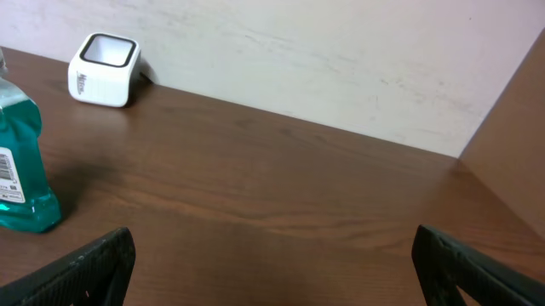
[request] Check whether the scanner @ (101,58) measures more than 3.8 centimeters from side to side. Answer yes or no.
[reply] Yes.
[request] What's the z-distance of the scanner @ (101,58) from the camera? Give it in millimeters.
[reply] Around 448 millimeters.
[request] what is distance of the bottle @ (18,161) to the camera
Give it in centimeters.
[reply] Around 20.0 centimeters.
